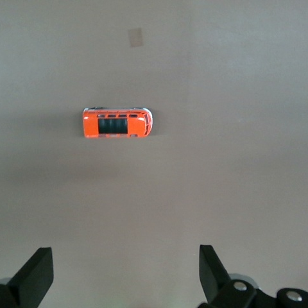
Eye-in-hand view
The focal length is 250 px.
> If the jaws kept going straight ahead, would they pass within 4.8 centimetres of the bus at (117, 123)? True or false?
False.
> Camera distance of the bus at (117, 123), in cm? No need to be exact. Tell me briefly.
Relative to the camera, the bus at (117, 123) sits at a depth of 42 centimetres.
